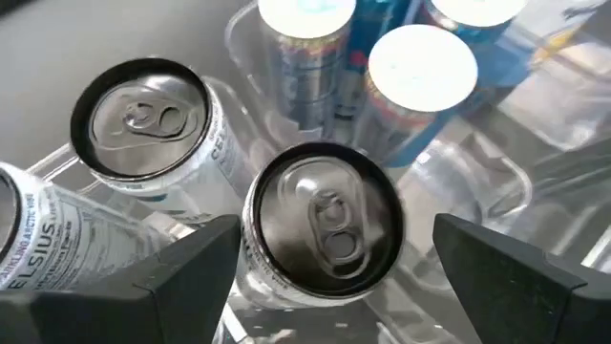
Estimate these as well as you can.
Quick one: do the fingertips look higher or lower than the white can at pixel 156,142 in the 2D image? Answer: lower
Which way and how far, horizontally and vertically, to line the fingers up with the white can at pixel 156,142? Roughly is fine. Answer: 68 millimeters left; 27 millimeters up
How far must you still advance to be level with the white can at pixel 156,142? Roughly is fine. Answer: 18 millimeters
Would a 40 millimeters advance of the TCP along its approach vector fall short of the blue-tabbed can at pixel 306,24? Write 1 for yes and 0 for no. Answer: 1
